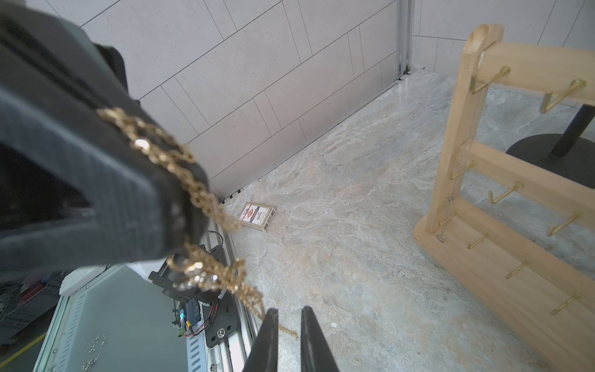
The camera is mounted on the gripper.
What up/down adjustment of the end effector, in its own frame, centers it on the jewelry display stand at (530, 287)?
Down by 9.1cm.
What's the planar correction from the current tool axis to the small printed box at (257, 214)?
Left by 8.3cm, down by 18.8cm.
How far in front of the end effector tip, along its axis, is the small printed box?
~39.4cm.
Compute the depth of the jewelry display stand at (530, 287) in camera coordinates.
~22.2cm.
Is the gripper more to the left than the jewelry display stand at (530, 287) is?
Yes.
